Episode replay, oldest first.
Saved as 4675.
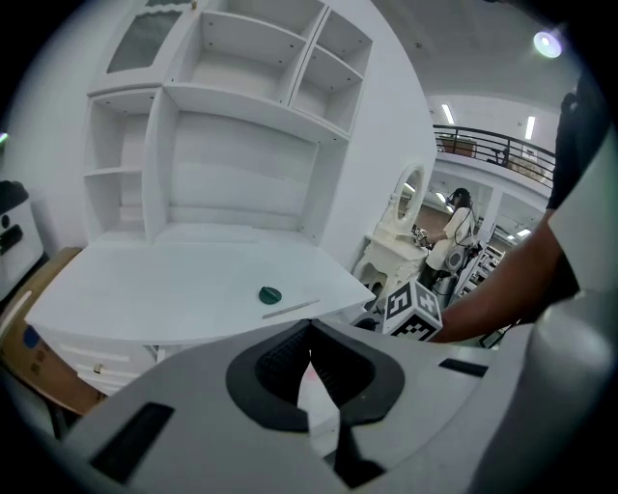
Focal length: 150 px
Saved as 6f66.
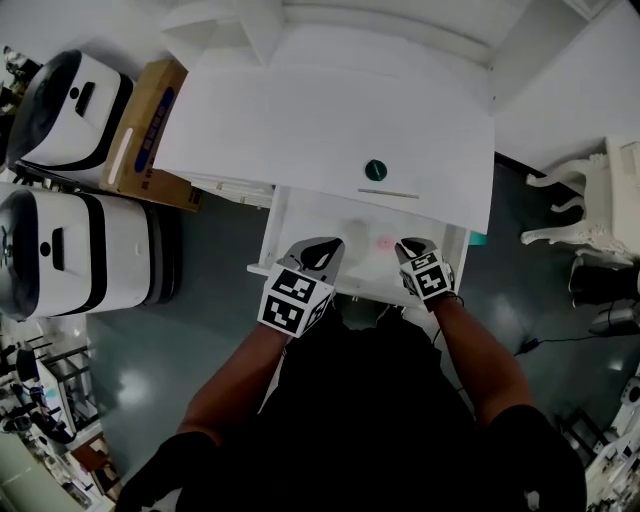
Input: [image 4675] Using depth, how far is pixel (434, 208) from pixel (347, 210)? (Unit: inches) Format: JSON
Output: {"result_in": 234.3}
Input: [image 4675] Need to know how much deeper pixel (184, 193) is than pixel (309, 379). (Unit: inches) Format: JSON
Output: {"result_in": 9.6}
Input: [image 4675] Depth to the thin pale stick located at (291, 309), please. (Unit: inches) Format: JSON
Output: {"result_in": 12.6}
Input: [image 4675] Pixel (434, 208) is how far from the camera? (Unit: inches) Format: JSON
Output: {"result_in": 179.0}
